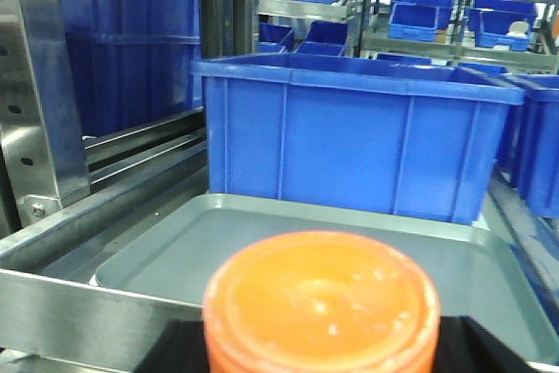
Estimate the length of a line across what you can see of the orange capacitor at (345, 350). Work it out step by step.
Physical span ~ 4.3 cm
Edges: (207, 350), (435, 350)
Apparent span = 435 - 207 = 228 px
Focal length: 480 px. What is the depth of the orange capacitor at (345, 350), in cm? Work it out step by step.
Distance from the camera = focal length * physical span / apparent span = 480 * 4.3 / 228 = 9.1 cm
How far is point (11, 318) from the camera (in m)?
0.36
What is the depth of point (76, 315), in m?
0.36
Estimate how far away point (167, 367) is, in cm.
9.5
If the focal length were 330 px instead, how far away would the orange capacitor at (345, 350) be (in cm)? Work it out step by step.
Distance from the camera = focal length * physical span / apparent span = 330 * 4.3 / 228 = 6.2 cm
